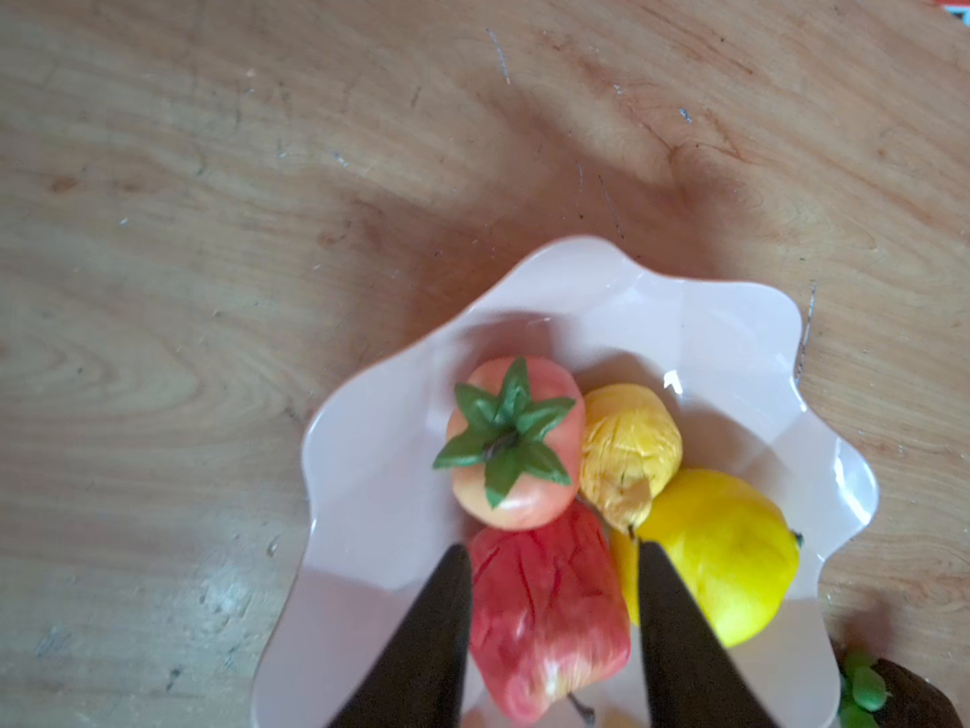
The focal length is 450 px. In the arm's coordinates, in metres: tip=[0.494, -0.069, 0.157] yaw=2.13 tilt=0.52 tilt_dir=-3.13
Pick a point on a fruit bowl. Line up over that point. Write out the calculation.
Fruit bowl: at (699, 340)
Where the gripper would land: (492, 454)
Gap right in the image: about 0.101 m
Gap up in the image: about 0.032 m
Image right, in the arm's axes = (cos(yaw), sin(yaw)) = (cos(2.13), sin(2.13)) = (-0.531, 0.848)
Image up, in the arm's axes = (-sin(yaw), cos(yaw)) = (-0.848, -0.531)
Move = gap right * image right + gap up * image up = 0.101 * (-0.531, 0.848) + 0.032 * (-0.848, -0.531) = (-0.081, 0.069) m
New position = tip + move = (0.494, -0.069) + (-0.081, 0.069) = (0.413, 0.000) m
Length of the move = sqrt((-0.081)^2 + 0.069^2) = 0.106 m
Lined up to begin with (within 0.02 m)? 0.106 >= 0.02, so no
